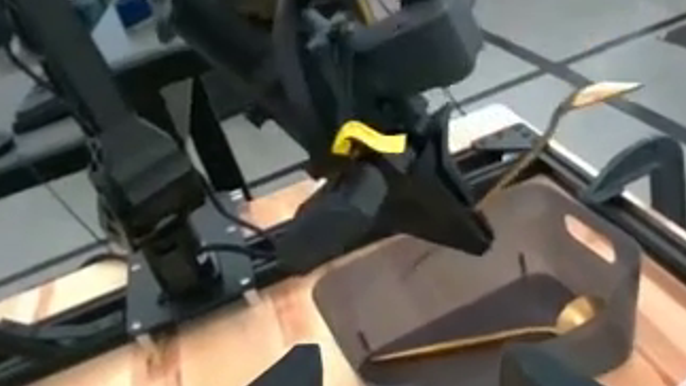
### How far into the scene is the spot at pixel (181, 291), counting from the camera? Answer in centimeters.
Close to 64.6 cm.

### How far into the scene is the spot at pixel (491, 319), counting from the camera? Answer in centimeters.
Close to 53.0 cm.

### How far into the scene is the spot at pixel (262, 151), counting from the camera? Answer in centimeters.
Close to 287.8 cm.

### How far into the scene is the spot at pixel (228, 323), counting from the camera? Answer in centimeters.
Close to 62.8 cm.

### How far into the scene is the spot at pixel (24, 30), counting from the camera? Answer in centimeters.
Close to 53.4 cm.

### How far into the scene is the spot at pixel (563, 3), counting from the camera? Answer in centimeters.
Close to 370.8 cm.

